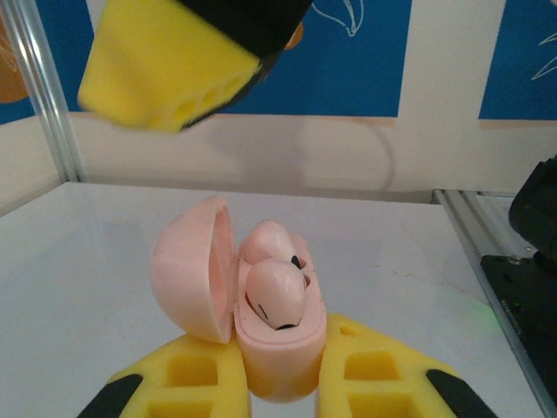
Can you estimate how far the open case at column 280, row 353 is from point column 470, row 144?
(A) 30 centimeters
(B) 60 centimeters
(B) 60 centimeters
Tell me if point column 462, row 39 is farther away than the open case at column 280, row 353.
(A) Yes
(B) No
(A) Yes
how far is it point column 142, row 96 to point column 462, row 39
(A) 55 centimeters
(B) 441 centimeters
(C) 220 centimeters
(D) 110 centimeters
(A) 55 centimeters
Quick sanity check: point column 470, row 144 more than 100 centimeters out from the camera?
(A) No
(B) Yes
(A) No
Compute the depth of point column 517, row 236 in camera coordinates.
(A) 109 centimeters
(B) 168 centimeters
(C) 71 centimeters
(D) 46 centimeters
(D) 46 centimeters
Of point column 255, row 167 and point column 331, row 269, which is a longer way from the camera?
(A) point column 255, row 167
(B) point column 331, row 269
(A) point column 255, row 167
If you stretched a string from point column 331, row 269 straight to point column 255, row 167, how long would it be?
(A) 15 centimeters
(B) 30 centimeters
(C) 7 centimeters
(D) 3 centimeters
(B) 30 centimeters
